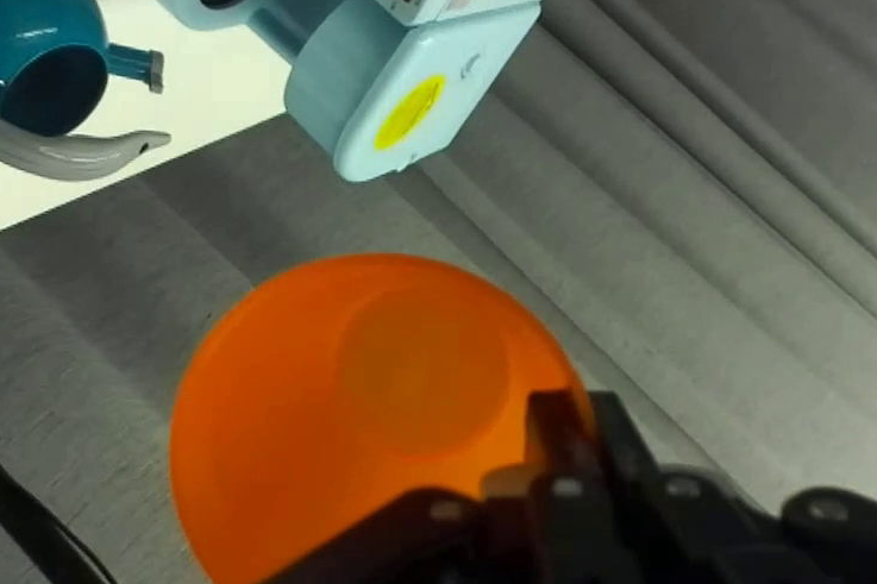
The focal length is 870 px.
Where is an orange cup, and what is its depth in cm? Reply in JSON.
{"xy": [368, 370], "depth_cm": 18.2}
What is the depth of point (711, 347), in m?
1.58
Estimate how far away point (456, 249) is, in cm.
133.5
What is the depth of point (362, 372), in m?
0.18
